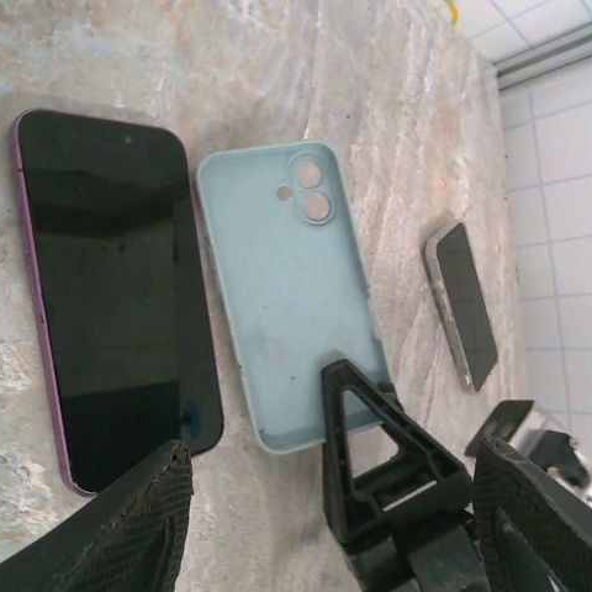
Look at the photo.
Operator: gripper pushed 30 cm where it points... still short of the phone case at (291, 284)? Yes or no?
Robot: no
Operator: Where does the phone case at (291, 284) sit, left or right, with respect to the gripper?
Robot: left
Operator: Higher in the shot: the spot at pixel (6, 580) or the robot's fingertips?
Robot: the robot's fingertips
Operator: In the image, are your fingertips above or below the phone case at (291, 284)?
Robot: below
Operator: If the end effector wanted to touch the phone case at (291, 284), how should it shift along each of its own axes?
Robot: left 2.0 cm, down 3.4 cm, forward 15.3 cm
